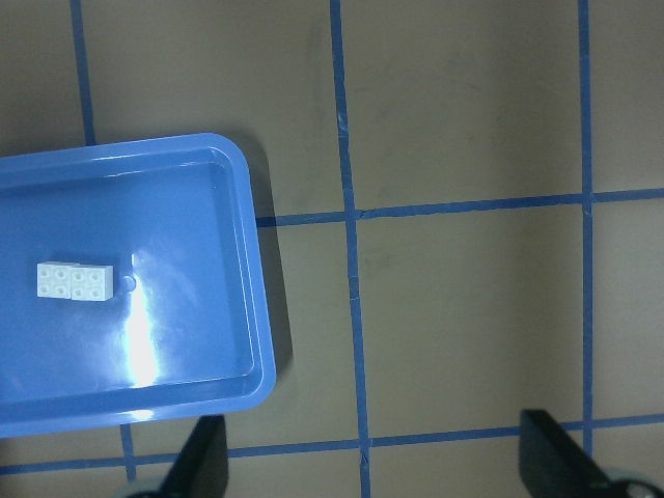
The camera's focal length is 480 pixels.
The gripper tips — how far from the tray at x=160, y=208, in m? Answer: 0.378
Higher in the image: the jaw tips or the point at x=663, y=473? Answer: the jaw tips
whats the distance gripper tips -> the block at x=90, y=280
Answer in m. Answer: 0.392
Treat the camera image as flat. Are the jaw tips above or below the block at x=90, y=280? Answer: below
